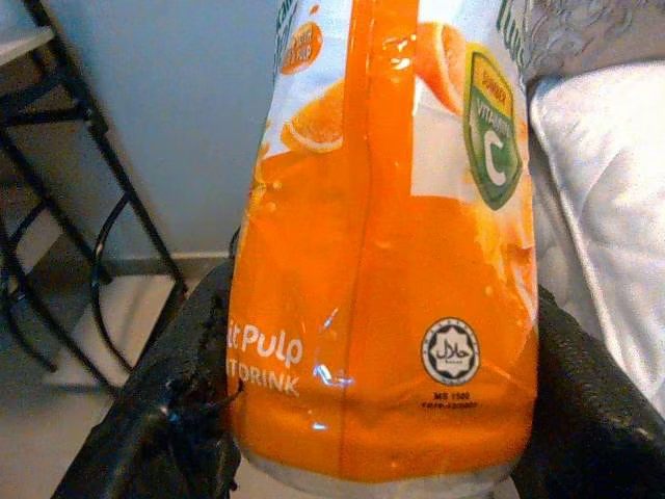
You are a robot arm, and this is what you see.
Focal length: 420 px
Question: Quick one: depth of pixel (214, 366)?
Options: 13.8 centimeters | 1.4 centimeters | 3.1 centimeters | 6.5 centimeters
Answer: 6.5 centimeters

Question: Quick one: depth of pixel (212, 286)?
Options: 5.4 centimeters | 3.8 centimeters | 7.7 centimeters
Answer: 7.7 centimeters

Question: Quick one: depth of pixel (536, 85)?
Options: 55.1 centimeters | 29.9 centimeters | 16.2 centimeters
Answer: 55.1 centimeters

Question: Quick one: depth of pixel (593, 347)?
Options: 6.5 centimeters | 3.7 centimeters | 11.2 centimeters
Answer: 6.5 centimeters

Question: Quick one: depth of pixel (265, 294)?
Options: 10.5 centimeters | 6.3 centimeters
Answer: 6.3 centimeters

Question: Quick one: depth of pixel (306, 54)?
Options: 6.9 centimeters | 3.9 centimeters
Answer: 6.9 centimeters

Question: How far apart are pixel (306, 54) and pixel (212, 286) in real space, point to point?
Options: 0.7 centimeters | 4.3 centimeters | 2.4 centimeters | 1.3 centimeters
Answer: 4.3 centimeters

